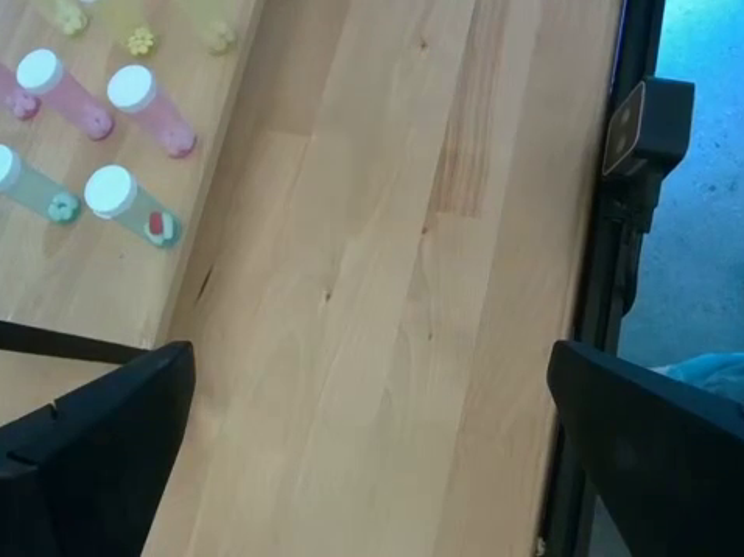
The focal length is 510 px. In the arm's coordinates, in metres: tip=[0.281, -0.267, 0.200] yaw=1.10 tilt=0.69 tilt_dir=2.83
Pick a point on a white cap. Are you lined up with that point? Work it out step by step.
White cap: at (111, 185)
Spot straight below the gripper: (386, 425)
Offset right in the picture ≈ -0.135 m
Offset up in the picture ≈ 0.114 m
Picture right, in the arm's axes = (cos(yaw), sin(yaw)) = (cos(1.10), sin(1.10)) = (0.454, 0.891)
Picture up, in the arm's axes = (-sin(yaw), cos(yaw)) = (-0.891, 0.454)
Move = offset right * picture right + offset up * picture up = -0.135 * (0.454, 0.891) + 0.114 * (-0.891, 0.454) = (-0.163, -0.069) m
Goal = tip + move = (0.281, -0.267) + (-0.163, -0.069) = (0.118, -0.336) m
Length of the move = sqrt((-0.163)^2 + (-0.069)^2) = 0.177 m
Lined up (within 0.02 m)? 0.177 >= 0.02, so no
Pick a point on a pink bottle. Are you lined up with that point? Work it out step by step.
Pink bottle: at (42, 77)
Spot straight below the gripper: (386, 425)
Offset right in the picture ≈ -0.187 m
Offset up in the picture ≈ 0.190 m
Picture right, in the arm's axes = (cos(yaw), sin(yaw)) = (cos(1.10), sin(1.10)) = (0.454, 0.891)
Picture up, in the arm's axes = (-sin(yaw), cos(yaw)) = (-0.891, 0.454)
Move = offset right * picture right + offset up * picture up = -0.187 * (0.454, 0.891) + 0.190 * (-0.891, 0.454) = (-0.254, -0.080) m
Goal = tip + move = (0.281, -0.267) + (-0.254, -0.080) = (0.027, -0.347) m
Length of the move = sqrt((-0.254)^2 + (-0.080)^2) = 0.266 m
Lined up (within 0.02 m)? 0.266 >= 0.02, so no
